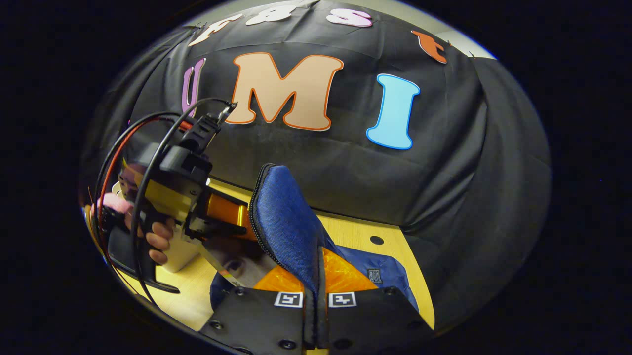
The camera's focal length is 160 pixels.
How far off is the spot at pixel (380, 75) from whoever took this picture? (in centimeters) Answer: That's 39.2 centimeters.
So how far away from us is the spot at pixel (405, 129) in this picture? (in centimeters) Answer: Depth: 45.8 centimeters.
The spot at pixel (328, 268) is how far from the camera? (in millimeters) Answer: About 94 millimeters.
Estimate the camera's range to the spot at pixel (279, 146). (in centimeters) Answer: The camera is 53.6 centimeters from the spot at pixel (279, 146).
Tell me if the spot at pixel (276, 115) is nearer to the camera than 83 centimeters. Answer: yes
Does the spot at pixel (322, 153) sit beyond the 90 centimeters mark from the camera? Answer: no
